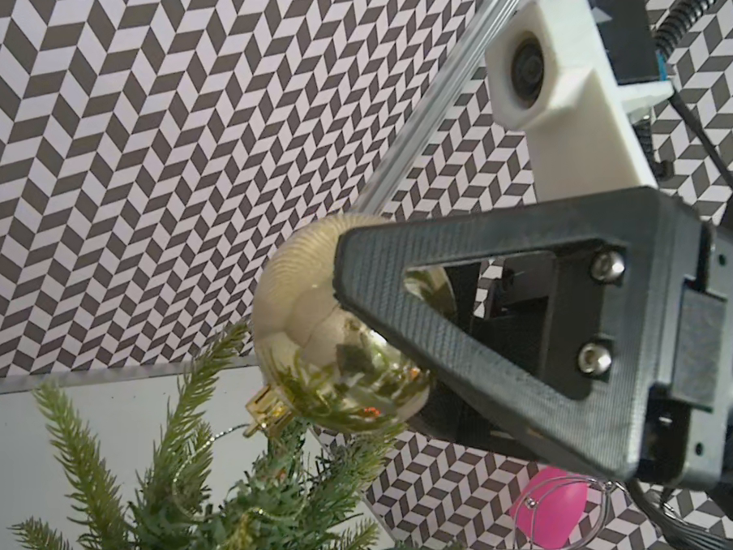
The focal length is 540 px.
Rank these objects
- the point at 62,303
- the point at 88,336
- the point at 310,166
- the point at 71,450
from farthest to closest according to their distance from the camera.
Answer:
1. the point at 310,166
2. the point at 88,336
3. the point at 62,303
4. the point at 71,450

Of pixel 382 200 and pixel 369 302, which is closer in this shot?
pixel 369 302

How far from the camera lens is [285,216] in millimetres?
762

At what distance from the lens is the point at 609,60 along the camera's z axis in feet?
0.619

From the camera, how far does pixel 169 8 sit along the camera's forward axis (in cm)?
47.2

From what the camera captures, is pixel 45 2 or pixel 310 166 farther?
pixel 310 166

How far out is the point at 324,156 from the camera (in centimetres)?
74.0

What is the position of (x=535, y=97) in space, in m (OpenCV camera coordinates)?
(0.058, -0.056, 0.196)

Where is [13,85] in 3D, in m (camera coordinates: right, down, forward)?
(-0.270, -0.133, 0.420)

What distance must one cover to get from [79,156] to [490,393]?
48.1 centimetres

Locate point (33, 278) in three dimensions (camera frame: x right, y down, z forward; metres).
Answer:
(-0.333, 0.006, 0.532)

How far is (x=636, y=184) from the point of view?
0.179 m

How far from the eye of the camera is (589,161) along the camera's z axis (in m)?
0.189

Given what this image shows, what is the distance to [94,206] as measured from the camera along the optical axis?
0.533 metres

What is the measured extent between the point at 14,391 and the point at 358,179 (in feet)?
1.733

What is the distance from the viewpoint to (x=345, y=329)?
0.138 metres

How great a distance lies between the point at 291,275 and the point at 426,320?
0.042 metres

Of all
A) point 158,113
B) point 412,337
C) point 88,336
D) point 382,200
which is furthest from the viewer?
point 382,200

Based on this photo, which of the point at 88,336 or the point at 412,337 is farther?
the point at 88,336

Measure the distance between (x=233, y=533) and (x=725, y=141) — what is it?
694 millimetres

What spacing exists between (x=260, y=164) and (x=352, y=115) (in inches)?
5.66

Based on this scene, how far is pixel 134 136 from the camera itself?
0.518m

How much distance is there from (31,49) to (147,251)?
24.2 cm
